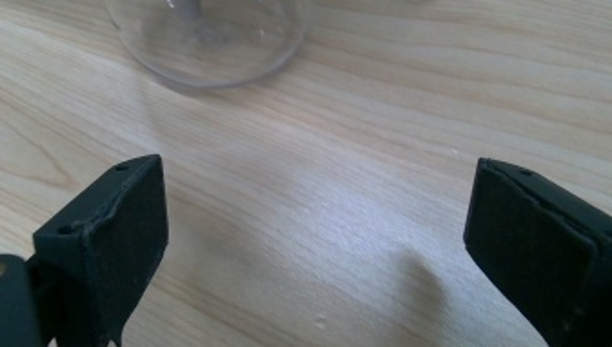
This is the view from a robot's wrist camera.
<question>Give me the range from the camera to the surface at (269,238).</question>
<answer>11.7 cm</answer>
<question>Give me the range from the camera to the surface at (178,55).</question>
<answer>15.1 cm</answer>
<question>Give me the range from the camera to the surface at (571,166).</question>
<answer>13.8 cm</answer>
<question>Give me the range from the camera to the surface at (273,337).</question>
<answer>10.4 cm</answer>
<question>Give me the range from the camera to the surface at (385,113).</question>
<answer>14.3 cm</answer>
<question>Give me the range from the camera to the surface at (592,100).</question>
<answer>15.3 cm</answer>
